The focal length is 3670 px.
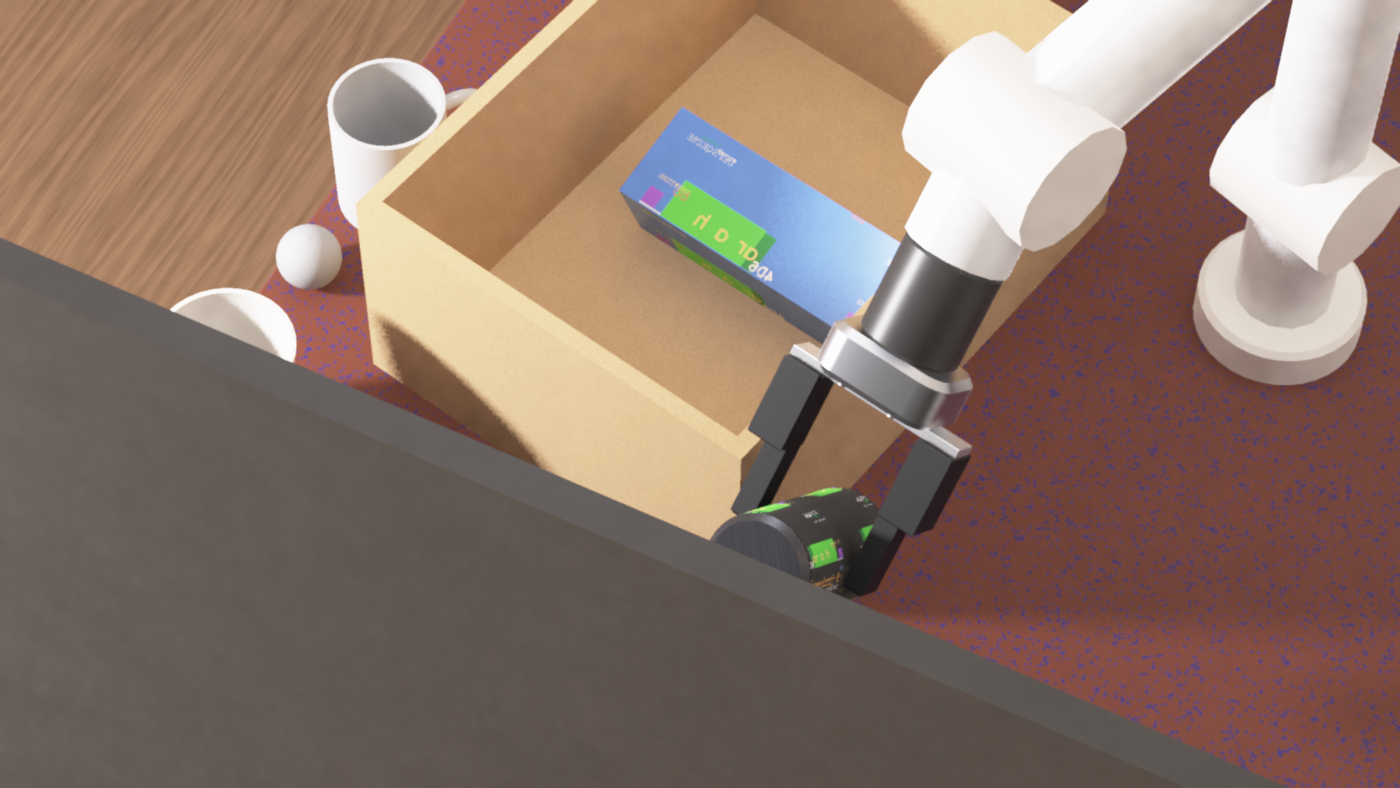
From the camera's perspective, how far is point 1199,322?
2.391 metres

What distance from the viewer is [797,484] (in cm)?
224.8

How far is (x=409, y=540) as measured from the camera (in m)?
1.747

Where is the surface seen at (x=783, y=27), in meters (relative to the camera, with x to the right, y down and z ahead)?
(0.058, -0.254, 2.544)

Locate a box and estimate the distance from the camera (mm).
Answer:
(756,226), 2361 mm

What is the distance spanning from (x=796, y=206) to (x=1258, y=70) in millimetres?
380

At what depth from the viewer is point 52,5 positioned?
369.7cm

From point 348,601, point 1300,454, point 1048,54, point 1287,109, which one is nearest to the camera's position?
point 348,601

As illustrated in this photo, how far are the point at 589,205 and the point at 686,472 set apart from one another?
1.045 feet

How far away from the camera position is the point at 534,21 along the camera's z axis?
2553 millimetres

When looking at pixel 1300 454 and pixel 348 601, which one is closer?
pixel 348 601

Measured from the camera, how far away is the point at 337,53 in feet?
12.020

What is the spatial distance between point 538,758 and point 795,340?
595 mm

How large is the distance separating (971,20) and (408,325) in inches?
16.53

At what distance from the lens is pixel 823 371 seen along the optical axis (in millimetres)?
2055

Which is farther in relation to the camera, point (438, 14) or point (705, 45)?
point (438, 14)

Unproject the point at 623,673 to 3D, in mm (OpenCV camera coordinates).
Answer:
(-36, 133, 1749)

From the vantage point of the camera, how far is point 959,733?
164.2 cm
